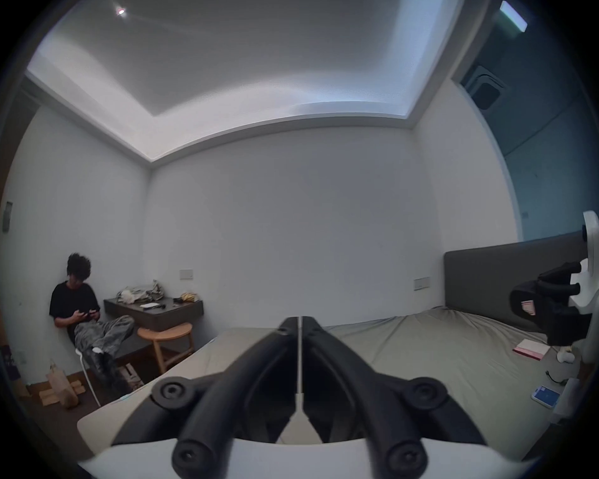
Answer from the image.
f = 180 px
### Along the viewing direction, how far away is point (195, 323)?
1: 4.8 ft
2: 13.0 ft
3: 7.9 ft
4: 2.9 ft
1

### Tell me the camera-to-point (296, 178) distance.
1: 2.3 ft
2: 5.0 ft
2

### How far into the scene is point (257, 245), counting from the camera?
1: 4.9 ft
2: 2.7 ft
1

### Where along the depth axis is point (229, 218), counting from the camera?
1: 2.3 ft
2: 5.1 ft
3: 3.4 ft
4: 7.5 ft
2

